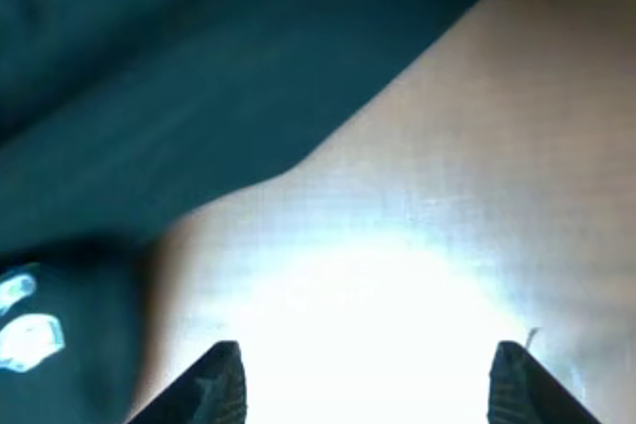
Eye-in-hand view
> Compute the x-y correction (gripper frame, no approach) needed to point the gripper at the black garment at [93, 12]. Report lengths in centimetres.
It's 10.2cm left and 2.8cm up in the gripper's frame.
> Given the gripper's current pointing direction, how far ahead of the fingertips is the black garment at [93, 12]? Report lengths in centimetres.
15.5cm in the pointing direction.
